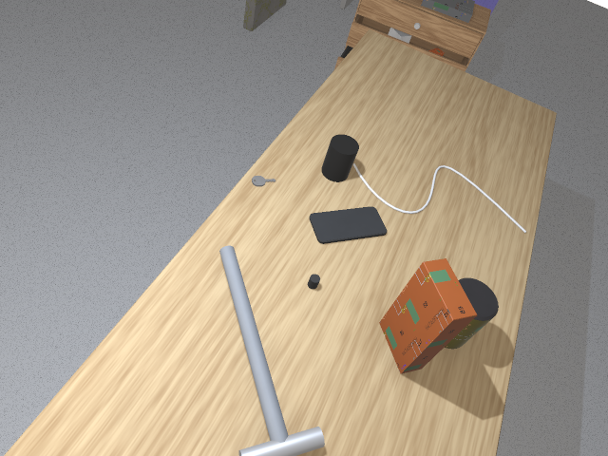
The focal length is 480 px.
Tell me if the box seen at column 426, row 315 is nearer to the camera than 270 millimetres. (Y/N)
Answer: N
Farther one, the phone seen at column 347, row 224 or the surface at column 480, row 313?
Answer: The phone seen at column 347, row 224
Report the depth value at the hammer seen at column 263, row 375.
Answer: 668 millimetres
Which is closer: the surface at column 225, row 251, the surface at column 338, row 168?
Answer: The surface at column 225, row 251
What depth does the camera see the surface at column 68, row 333 at?
Answer: 1516 millimetres
